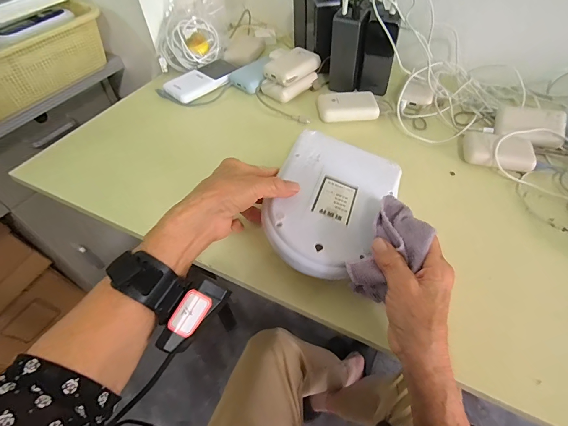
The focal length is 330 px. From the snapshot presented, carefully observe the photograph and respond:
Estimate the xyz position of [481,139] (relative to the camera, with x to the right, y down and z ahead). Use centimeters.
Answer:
(31.4, -11.5, 49.4)

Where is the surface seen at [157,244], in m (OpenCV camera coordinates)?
(-0.106, 0.027, 0.292)

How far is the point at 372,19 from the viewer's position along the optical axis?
0.544 metres

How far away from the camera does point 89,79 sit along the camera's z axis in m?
0.730

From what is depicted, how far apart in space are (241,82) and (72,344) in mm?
526

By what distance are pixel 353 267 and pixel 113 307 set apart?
21.1cm

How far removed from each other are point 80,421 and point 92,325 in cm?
6.4

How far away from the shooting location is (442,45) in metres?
0.655

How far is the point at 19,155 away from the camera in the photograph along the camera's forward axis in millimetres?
692

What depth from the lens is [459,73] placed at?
59.9 centimetres

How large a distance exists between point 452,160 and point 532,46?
0.529 meters

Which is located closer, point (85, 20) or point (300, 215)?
point (300, 215)

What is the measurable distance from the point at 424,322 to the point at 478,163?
335mm

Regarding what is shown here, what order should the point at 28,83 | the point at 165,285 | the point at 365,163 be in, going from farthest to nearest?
1. the point at 28,83
2. the point at 365,163
3. the point at 165,285

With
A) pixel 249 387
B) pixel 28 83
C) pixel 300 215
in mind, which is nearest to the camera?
pixel 300 215

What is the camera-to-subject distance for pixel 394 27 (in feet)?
1.798

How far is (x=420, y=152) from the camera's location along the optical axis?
0.522m

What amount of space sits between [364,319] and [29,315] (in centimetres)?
102.2

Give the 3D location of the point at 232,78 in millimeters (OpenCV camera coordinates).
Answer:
(-95, -256, 656)

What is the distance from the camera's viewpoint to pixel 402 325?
0.882ft

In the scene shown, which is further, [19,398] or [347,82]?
[347,82]

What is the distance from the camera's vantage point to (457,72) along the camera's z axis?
0.601 metres

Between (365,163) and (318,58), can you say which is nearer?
(365,163)
